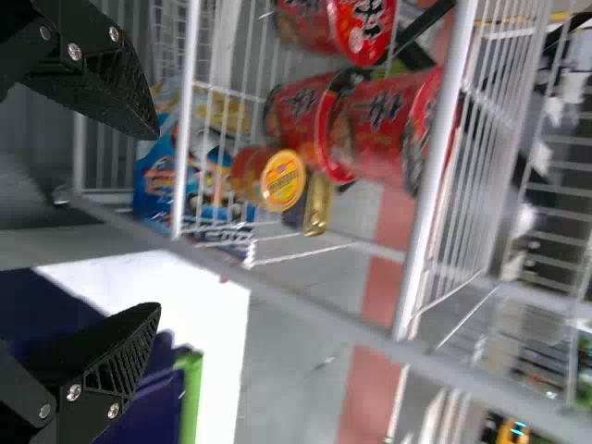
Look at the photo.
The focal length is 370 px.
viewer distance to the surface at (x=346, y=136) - 0.41 metres.
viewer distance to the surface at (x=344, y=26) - 0.42 metres.
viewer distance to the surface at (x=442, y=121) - 0.23 metres.
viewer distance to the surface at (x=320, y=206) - 0.54 metres.
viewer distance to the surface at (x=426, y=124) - 0.37 metres.
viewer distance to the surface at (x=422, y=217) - 0.25 metres.
